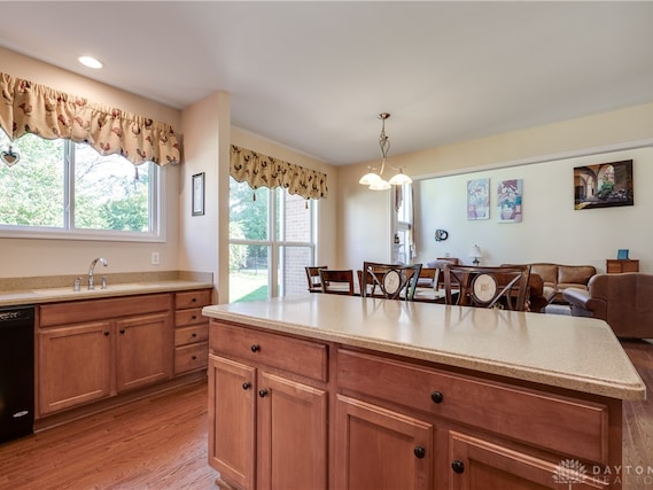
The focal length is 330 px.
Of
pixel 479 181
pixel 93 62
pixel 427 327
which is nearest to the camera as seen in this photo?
pixel 427 327

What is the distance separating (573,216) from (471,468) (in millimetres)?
7029

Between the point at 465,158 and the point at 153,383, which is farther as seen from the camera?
the point at 465,158

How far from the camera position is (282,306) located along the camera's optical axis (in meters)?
1.67

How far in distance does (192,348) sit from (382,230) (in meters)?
3.22

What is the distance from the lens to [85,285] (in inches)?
106

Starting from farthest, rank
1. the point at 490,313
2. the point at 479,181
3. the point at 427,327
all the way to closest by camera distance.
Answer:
the point at 479,181, the point at 490,313, the point at 427,327

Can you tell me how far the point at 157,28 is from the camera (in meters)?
2.11

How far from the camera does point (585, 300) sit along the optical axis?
172 inches

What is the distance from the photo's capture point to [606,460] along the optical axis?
2.55 ft

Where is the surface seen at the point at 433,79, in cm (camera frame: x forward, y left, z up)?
(283, -89, 139)

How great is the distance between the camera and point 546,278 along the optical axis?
6363 mm

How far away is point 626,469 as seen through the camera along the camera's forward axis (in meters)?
1.85

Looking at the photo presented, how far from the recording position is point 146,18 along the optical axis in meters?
2.03

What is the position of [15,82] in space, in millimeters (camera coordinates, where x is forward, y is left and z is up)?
(2286, 2234, 1168)

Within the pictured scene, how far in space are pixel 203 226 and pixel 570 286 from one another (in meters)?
6.24

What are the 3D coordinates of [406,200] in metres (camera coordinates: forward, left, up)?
(7.50, -1.78, 1.00)

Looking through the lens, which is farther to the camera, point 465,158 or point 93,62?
point 465,158

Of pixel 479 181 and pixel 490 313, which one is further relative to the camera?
pixel 479 181

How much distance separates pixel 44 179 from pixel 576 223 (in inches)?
311

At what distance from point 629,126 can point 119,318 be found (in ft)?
16.3

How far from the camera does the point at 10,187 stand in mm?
2337

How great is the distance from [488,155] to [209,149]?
10.8 ft
